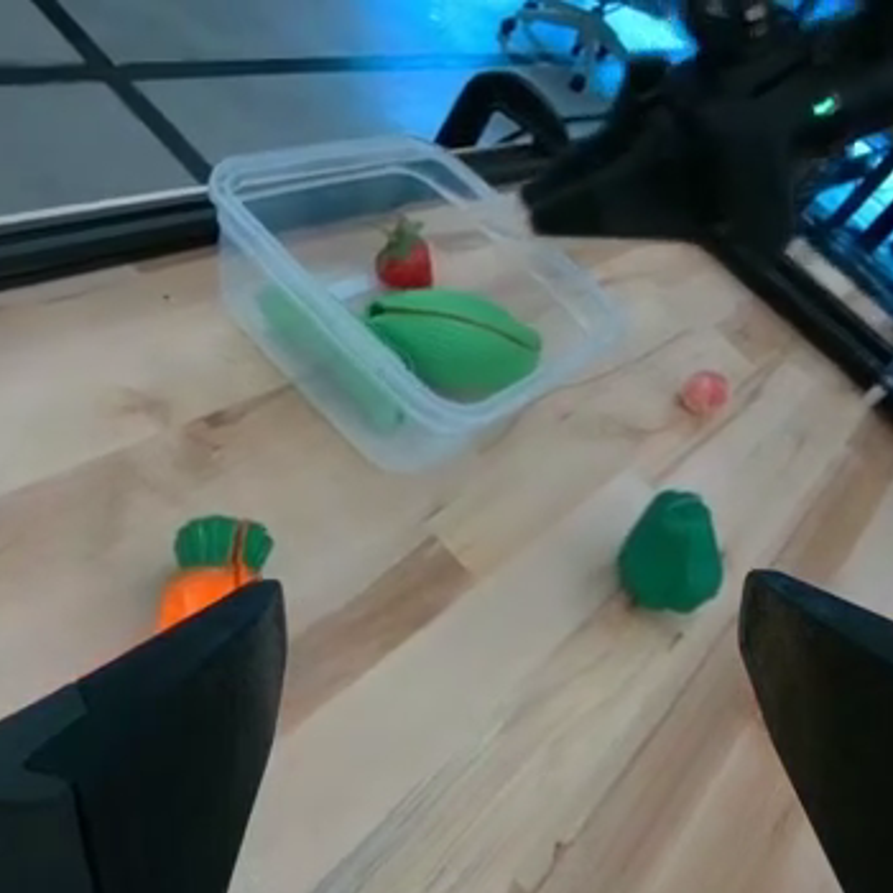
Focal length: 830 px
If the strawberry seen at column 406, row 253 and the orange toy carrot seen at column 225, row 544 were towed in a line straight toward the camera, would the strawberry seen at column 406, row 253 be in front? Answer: No
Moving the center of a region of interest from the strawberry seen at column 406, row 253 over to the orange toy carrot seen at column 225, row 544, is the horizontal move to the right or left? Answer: Left
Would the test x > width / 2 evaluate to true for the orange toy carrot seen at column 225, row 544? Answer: No
